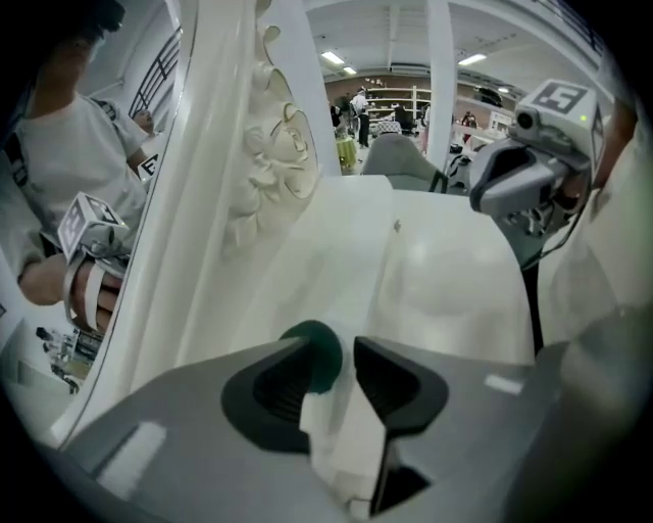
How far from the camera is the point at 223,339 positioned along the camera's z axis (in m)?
0.116

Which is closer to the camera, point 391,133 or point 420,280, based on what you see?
point 420,280

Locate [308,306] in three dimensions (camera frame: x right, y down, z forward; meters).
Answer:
(-0.020, 0.043, 0.143)

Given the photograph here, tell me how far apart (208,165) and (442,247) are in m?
0.347

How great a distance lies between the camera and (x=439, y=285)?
21.5cm

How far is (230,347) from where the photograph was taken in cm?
12.1

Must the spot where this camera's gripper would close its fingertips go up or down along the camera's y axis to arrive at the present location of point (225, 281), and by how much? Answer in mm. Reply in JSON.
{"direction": "up", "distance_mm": 37}

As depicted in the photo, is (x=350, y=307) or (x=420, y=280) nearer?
(x=350, y=307)

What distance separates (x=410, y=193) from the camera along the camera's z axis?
365mm

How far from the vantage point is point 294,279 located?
0.164m

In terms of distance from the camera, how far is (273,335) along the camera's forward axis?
13.2 cm

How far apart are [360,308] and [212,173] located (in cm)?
16.2

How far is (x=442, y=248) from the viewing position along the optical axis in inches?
9.90

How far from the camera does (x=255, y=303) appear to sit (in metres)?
0.151

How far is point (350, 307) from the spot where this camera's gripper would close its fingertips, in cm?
3.0

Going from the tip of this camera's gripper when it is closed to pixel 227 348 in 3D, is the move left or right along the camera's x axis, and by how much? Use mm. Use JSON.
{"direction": "left", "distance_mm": 105}

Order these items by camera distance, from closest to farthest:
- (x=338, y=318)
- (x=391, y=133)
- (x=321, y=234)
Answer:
(x=338, y=318) < (x=321, y=234) < (x=391, y=133)

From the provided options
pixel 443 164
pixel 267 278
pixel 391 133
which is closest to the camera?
pixel 267 278

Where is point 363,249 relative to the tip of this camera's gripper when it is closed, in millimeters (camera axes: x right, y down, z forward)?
(31, -68, 62)

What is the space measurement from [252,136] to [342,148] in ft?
8.985

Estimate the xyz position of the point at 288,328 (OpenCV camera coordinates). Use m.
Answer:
(-0.038, 0.061, 0.134)

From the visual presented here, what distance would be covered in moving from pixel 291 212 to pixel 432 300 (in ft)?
0.803

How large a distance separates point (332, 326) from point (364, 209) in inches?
6.60

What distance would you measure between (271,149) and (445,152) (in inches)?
94.14

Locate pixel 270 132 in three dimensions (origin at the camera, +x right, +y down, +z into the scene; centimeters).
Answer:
(-6.4, -14.3, 13.2)

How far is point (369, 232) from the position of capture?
18.7 centimetres
